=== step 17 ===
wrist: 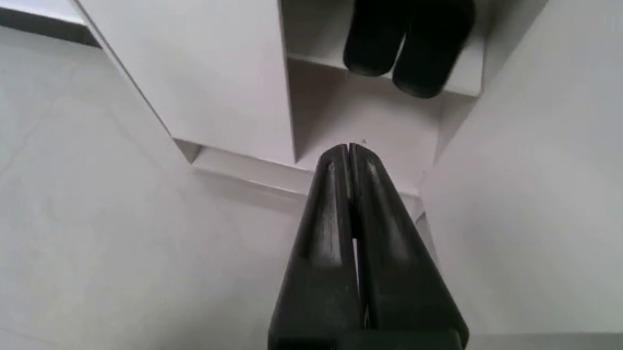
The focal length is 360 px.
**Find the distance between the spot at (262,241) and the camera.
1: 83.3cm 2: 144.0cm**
1: 83.3cm

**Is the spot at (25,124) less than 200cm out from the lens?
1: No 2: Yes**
2: Yes

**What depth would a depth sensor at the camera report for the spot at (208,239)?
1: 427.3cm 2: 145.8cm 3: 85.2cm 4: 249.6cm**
3: 85.2cm

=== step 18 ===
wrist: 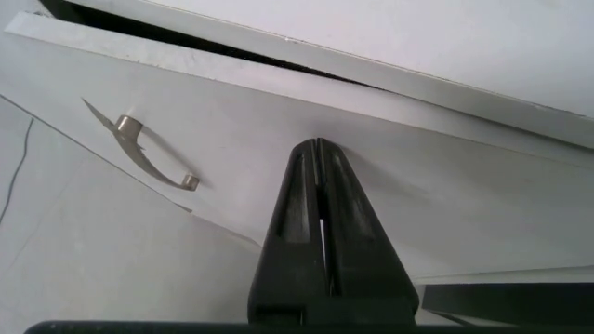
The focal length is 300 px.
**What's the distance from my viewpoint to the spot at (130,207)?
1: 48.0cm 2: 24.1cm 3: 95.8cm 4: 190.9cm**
3: 95.8cm

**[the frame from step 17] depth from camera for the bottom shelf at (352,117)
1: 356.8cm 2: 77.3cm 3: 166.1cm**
2: 77.3cm

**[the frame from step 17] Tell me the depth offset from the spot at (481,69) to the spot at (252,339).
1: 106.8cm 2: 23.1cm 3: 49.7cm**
2: 23.1cm

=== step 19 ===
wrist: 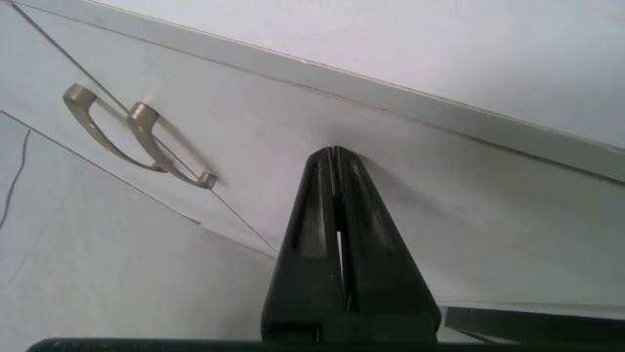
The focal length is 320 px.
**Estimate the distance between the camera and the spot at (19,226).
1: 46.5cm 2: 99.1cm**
2: 99.1cm

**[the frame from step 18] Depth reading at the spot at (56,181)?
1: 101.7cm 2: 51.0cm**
1: 101.7cm

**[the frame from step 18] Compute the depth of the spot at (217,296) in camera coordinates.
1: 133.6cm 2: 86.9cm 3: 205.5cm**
2: 86.9cm

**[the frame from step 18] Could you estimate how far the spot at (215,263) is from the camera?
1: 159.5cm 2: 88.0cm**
2: 88.0cm

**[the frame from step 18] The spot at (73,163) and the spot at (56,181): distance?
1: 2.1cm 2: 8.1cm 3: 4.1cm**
2: 8.1cm

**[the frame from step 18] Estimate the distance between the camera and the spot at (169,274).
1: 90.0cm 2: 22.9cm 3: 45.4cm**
1: 90.0cm

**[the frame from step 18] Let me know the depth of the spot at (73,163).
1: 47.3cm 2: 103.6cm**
2: 103.6cm

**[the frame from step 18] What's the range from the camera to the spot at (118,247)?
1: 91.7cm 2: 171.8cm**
1: 91.7cm

